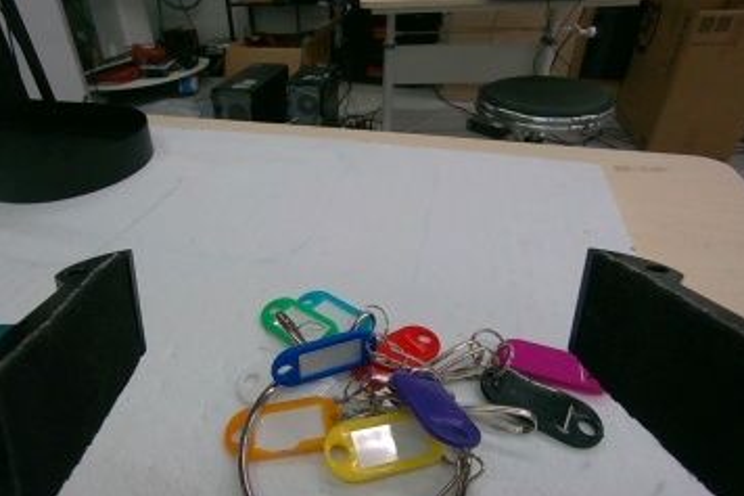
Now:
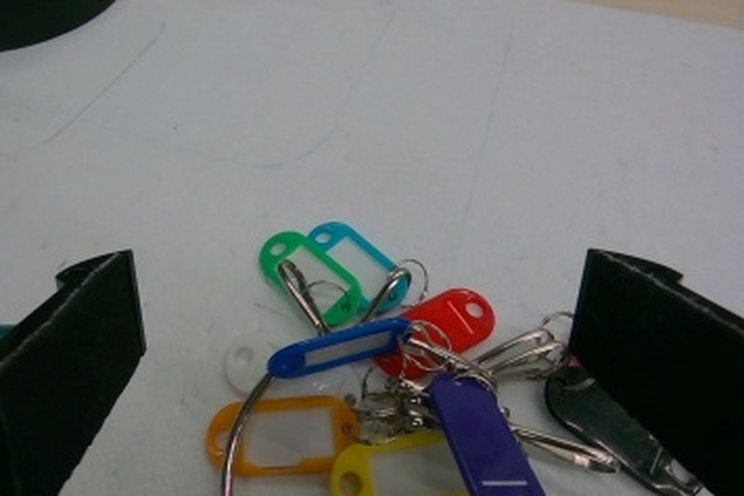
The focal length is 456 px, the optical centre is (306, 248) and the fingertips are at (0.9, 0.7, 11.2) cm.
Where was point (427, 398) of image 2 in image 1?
[391, 384]
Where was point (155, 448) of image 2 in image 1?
[183, 448]
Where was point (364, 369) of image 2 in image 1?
[345, 383]
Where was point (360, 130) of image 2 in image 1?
[331, 234]
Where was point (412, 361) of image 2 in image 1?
[379, 365]
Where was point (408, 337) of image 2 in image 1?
[375, 348]
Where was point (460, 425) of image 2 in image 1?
[415, 393]
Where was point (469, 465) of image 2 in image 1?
[423, 412]
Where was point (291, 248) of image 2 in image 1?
[284, 307]
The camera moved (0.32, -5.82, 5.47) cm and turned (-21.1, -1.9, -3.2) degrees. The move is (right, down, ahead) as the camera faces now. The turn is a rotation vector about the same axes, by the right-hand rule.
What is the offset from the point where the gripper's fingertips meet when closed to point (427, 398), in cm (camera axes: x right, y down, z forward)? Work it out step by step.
In image 1: (391, 384)
Lens distortion: small
With the camera's turn undone = (391, 384) rotated by (21.1, 1.9, 3.2) degrees = (400, 217)
Parallax in y = 217 - 398 = -181 px
Pixels from centre = 217 - 248 = -31 px
Depth = (focal length × move down - pixels from centre × move ahead) / parallax = (456 × (-5.82) - (-31) × 5.47) / (-181) = (-2653.92 - (-169.57)) / (-181) = -2484.35 / (-181) = 13.7 cm
Right of the camera = (x - centre x) × depth / focal length = (427 - 306) × 13.7 / 456 = 3.6 cm
Down from the camera = (y - centre y) × depth / focal length = (398 - 248) × 13.7 / 456 = 4.5 cm
From the fingertips = (right, down, depth) - fingertips = (3.6, 4.5, 13.7) - (0.9, 0.7, 11.2) = (2.7, 3.8, 2.5) cm
If I closed now, would that point be between the fingertips? no
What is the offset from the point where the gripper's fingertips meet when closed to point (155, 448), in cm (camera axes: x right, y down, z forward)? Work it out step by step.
In image 1: (183, 448)
Lens distortion: small
With the camera's turn undone = (183, 448) rotated by (21.1, 1.9, 3.2) degrees = (203, 262)
Parallax in y = 262 - 448 = -186 px
Pixels from centre = 262 - 248 = 14 px
Depth = (focal length × move down - pixels from centre × move ahead) / parallax = (456 × (-5.82) - 14 × 5.47) / (-186) = (-2653.92 - 76.58) / (-186) = -2730.5 / (-186) = 14.7 cm
Right of the camera = (x - centre x) × depth / focal length = (155 - 306) × 14.7 / 456 = -4.9 cm
Down from the camera = (y - centre y) × depth / focal length = (448 - 248) × 14.7 / 456 = 6.4 cm
From the fingertips = (right, down, depth) - fingertips = (-4.9, 6.4, 14.7) - (0.9, 0.7, 11.2) = (-5.8, 5.7, 3.5) cm
If I closed now, would that point be between the fingertips? no
